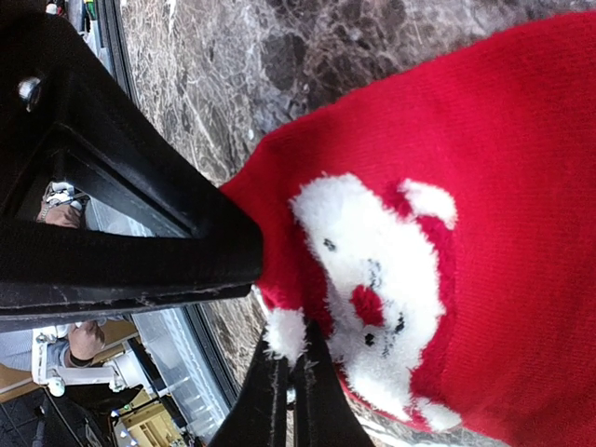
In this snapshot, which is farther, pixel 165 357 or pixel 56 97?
pixel 165 357

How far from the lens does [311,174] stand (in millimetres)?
71

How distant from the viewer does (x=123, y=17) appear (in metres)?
0.17

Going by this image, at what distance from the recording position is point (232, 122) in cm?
10.1

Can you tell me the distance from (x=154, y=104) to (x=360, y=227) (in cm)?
13.9

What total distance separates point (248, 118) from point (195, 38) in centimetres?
4.6

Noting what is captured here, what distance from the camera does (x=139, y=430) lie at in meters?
2.47

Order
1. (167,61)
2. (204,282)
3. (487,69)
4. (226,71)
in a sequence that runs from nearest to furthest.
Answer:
(487,69), (204,282), (226,71), (167,61)

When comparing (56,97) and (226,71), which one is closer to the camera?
(56,97)

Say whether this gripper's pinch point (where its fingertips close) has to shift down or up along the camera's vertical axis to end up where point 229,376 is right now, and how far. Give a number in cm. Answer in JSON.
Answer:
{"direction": "down", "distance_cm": 7.4}

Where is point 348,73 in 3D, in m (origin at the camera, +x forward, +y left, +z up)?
(0.062, -0.013, 0.032)

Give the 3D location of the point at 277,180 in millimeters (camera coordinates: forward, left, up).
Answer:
(78, 3, 11)

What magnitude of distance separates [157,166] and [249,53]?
4.6cm

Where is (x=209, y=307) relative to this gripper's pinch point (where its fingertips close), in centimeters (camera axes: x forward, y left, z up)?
(9.9, 4.8, -1.9)

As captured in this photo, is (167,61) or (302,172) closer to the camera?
(302,172)

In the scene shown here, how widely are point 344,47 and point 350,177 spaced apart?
28 millimetres

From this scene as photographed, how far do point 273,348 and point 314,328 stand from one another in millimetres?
12

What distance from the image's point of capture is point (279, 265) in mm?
78

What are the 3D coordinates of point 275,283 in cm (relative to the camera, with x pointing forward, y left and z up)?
(7.8, 0.3, -1.5)

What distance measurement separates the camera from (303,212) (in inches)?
2.99

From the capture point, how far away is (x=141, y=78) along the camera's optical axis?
161 mm

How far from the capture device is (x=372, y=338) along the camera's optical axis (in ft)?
0.24

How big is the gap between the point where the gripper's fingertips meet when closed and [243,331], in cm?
7.6

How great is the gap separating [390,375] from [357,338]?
0.01 meters

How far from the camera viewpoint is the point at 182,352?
0.28 metres

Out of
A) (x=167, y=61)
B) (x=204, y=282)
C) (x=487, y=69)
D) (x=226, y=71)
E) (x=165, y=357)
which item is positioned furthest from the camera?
(x=165, y=357)

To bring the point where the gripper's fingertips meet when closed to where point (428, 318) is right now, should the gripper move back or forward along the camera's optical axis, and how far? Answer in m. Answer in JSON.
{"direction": "back", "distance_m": 0.021}
